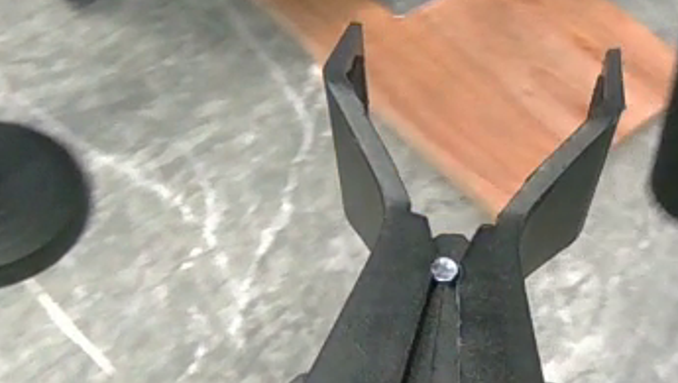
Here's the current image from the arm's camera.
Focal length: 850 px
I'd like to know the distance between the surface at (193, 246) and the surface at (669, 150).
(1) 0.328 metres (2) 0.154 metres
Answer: 1
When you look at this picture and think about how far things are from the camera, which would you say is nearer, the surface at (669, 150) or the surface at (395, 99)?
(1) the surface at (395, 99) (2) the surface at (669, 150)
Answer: 2
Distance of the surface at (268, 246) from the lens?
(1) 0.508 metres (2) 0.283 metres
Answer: 1
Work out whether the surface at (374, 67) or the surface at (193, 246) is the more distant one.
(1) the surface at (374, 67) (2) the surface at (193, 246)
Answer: 1
